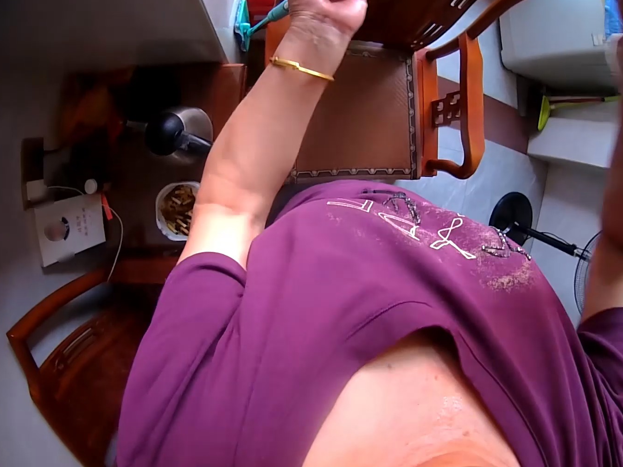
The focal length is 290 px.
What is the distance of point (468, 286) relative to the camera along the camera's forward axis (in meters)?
0.168

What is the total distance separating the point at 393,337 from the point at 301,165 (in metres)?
0.834

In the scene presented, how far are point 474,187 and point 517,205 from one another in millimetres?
335

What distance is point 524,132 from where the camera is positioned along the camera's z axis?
1.258m

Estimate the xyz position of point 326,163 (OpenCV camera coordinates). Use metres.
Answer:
(0.046, -0.229, 0.917)

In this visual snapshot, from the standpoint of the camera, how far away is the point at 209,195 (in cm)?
26.6

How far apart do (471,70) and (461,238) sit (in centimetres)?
73.2

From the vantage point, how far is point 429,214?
0.252 m

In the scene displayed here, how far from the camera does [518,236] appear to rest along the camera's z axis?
1.404m

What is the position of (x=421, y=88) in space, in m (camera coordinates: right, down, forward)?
(0.378, -0.523, 0.865)

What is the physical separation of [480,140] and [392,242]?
72.5 cm

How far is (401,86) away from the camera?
0.856 metres

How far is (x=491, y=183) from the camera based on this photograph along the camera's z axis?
4.447 ft

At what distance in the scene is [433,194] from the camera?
1.317 m

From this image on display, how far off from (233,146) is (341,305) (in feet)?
0.633

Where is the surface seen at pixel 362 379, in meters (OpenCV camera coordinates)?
(0.025, 0.074, 0.131)

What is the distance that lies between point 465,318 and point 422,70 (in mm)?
987

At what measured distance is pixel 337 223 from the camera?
201 mm
